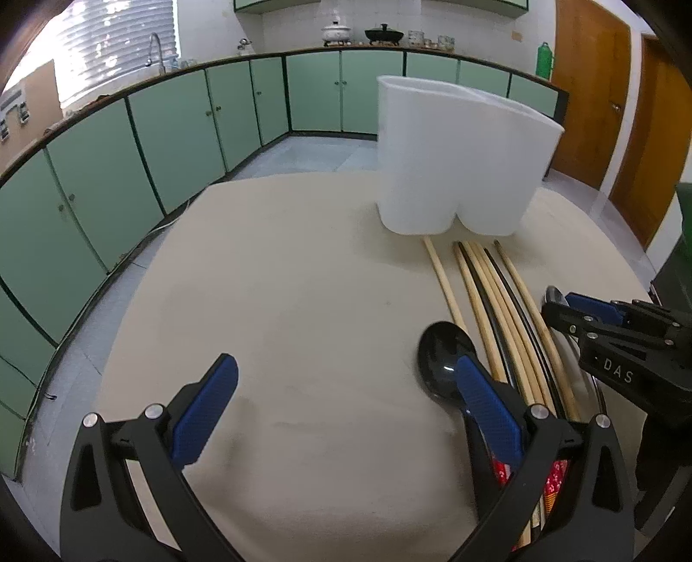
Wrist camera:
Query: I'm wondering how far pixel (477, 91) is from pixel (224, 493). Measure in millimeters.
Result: Somewhere around 330 mm.
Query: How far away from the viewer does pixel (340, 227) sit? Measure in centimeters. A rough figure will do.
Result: 23 cm.
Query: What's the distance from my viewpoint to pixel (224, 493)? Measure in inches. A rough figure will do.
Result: Pixel (224, 493) sits about 4 in away.
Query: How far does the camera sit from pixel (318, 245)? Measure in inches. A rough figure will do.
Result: 8 in or so.
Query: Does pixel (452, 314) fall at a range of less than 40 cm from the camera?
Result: yes
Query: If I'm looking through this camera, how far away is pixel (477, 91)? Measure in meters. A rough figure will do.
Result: Somewhere near 0.16 m.
